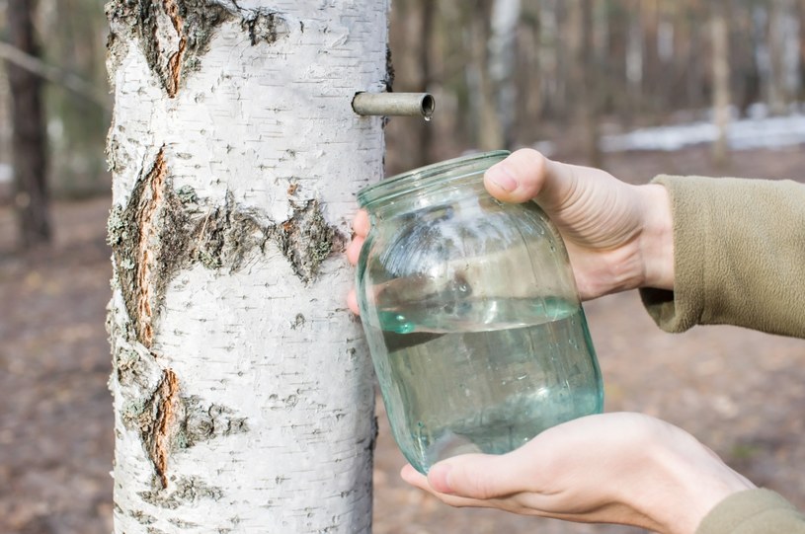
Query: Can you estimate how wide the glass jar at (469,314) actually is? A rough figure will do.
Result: Approx. 115 mm.
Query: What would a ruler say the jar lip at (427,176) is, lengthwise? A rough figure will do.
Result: Approx. 85 mm.
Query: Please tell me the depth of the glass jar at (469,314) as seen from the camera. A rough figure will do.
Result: Approx. 680 mm.
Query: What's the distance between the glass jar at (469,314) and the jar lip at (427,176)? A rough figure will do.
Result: Approx. 79 mm.
